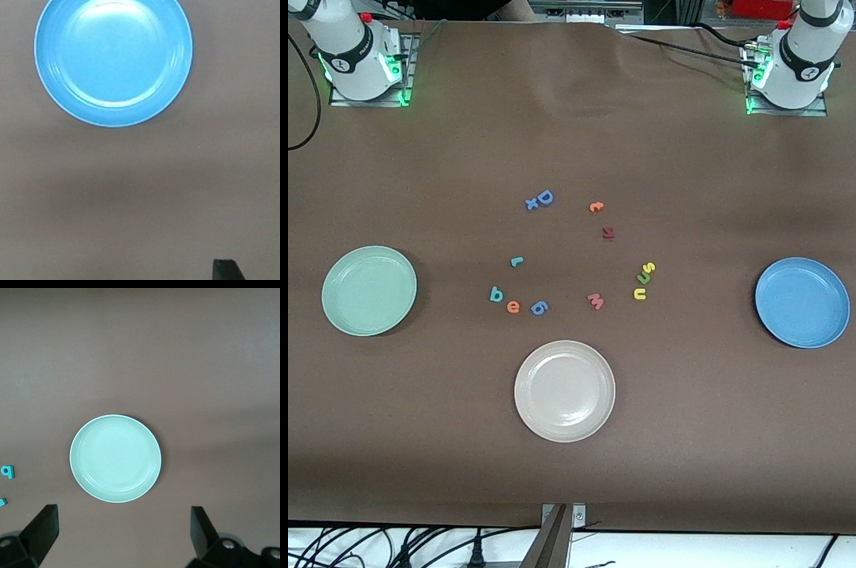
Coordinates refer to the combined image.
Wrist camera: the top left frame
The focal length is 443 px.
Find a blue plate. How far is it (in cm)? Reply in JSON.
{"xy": [113, 47], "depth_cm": 56.9}
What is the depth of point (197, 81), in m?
0.58
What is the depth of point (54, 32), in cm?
56.1
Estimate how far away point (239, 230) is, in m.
0.62
